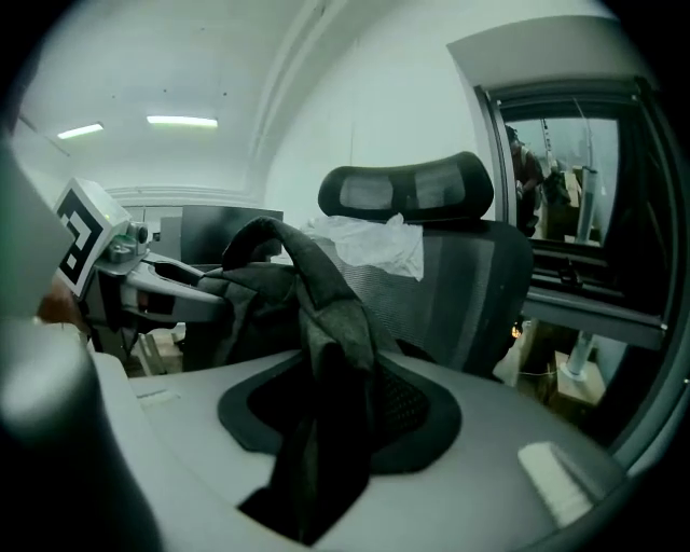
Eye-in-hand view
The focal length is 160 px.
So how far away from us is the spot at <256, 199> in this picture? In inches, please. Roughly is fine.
Approx. 124 in
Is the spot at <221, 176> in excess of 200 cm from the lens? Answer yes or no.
Yes
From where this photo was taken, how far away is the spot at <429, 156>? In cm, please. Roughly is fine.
Approx. 38 cm
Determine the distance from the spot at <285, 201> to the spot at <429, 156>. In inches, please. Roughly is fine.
Approx. 64 in
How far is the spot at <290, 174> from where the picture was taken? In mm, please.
Approx. 1543 mm
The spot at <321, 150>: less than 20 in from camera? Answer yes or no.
No
